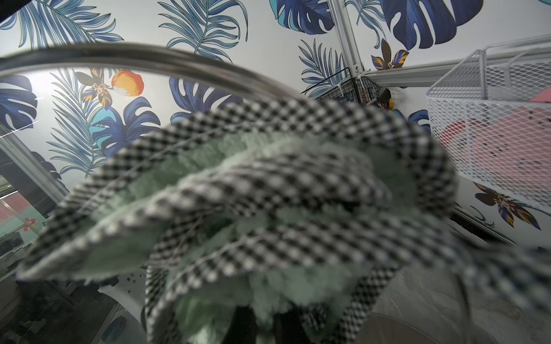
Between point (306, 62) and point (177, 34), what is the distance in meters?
0.390

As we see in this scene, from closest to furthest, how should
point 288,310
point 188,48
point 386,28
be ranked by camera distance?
point 288,310
point 386,28
point 188,48

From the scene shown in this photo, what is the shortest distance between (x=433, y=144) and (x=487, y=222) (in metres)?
0.625

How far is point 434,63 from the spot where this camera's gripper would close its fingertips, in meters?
0.487

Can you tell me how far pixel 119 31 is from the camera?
0.538 m

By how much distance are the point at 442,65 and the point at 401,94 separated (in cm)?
15.4

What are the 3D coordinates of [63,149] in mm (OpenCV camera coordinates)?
(-662, -57, 625)

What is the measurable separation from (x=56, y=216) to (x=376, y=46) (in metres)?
0.631

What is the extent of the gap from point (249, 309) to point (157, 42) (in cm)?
69.6

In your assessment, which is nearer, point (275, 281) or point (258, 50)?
point (275, 281)

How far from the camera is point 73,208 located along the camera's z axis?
61 mm

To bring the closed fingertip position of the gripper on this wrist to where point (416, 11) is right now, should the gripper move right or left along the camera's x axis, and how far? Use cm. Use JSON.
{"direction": "right", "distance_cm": 27.9}

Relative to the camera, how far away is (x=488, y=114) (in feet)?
0.686

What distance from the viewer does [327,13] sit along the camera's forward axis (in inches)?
22.49

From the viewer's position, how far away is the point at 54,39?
52.6 cm

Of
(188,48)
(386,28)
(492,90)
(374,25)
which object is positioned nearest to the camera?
(492,90)

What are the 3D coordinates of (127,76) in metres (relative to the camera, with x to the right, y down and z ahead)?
(-0.415, -0.255, 0.574)

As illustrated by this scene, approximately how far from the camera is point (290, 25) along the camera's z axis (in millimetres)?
573

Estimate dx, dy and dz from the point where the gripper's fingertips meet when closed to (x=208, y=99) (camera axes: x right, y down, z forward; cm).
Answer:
(-19.0, -25.7, 52.4)

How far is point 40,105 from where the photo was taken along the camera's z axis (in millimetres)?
576

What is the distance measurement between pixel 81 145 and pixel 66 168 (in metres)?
0.097

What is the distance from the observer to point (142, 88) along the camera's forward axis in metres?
0.590

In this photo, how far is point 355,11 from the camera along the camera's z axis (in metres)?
0.506

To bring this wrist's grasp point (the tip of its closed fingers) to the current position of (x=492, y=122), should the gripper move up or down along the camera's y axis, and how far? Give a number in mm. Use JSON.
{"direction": "up", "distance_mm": 98}

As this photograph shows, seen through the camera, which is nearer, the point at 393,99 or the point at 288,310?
the point at 288,310

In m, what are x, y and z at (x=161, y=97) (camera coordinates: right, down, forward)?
(-0.331, -0.208, 0.603)

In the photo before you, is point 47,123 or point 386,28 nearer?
point 386,28
